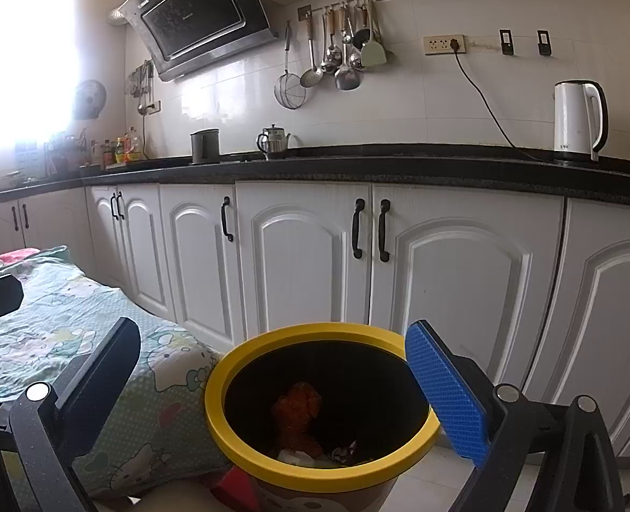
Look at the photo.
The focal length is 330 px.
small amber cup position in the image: not in the image
